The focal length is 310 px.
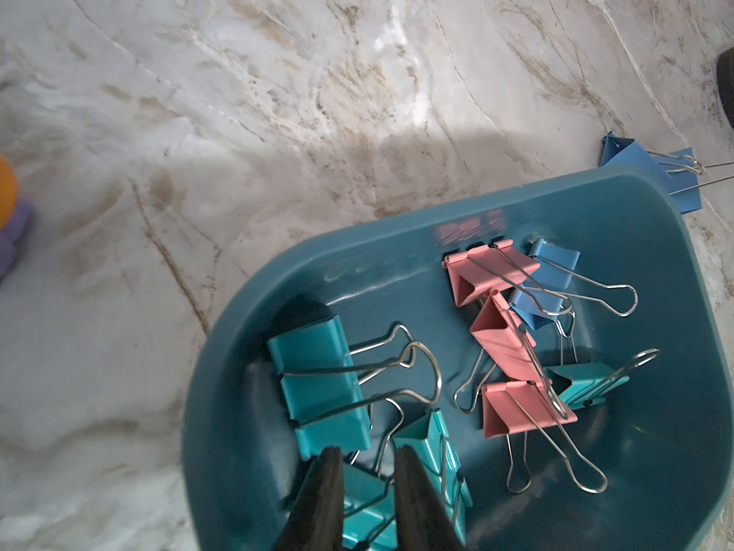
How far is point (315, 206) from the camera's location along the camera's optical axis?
0.156 metres

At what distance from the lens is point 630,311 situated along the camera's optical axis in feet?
0.625

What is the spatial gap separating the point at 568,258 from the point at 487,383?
0.090 meters

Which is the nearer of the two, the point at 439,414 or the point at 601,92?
the point at 439,414

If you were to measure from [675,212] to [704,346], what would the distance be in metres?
0.073

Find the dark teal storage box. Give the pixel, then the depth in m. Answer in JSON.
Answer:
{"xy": [649, 452], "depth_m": 0.182}

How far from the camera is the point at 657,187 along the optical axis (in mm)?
150

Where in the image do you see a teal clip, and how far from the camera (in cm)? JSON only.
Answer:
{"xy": [363, 505], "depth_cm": 12.9}

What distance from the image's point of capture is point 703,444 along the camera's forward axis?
0.544 ft

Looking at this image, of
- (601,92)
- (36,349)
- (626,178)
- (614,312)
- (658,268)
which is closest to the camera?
(36,349)

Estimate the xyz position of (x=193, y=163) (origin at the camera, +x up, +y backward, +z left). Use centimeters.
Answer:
(4.6, -13.8, 7.6)

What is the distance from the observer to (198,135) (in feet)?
0.461

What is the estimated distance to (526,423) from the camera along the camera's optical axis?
162mm

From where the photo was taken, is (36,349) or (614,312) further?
(614,312)

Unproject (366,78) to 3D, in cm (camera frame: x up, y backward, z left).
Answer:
(10.4, -17.9, 0.0)

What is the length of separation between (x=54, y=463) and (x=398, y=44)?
24.5 centimetres

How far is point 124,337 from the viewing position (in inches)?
4.70

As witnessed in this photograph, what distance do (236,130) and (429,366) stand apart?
0.146m

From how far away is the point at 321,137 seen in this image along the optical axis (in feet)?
0.535
